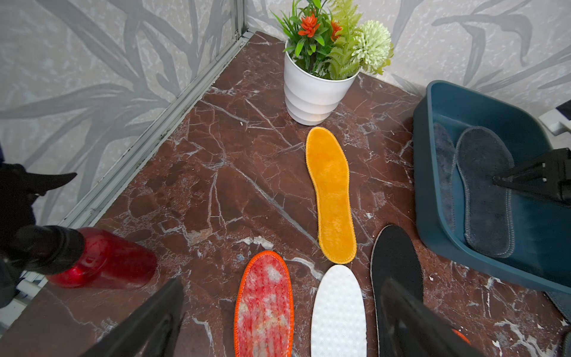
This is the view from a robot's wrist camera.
If the end effector should aim straight at the mottled red-orange insole at (x=264, y=304), what in-plane move is needed? Answer in mm. Leave out the unit. Use signs: + is right and up.
(-25, -161)

How far must the jaws travel forward to reach the level of the flower pot at (x=314, y=95)? Answer in mm. Leave out the unit.
283

sideways + vertical offset from gripper axis to the flower pot at (x=314, y=95)
Answer in mm. Leave out the unit. Positive means right and up.
(49, 52)

What's the approach distance from the fingertips to the mottled red-orange insole at (x=264, y=304)? Answer in mm. Leave out the unit.
96

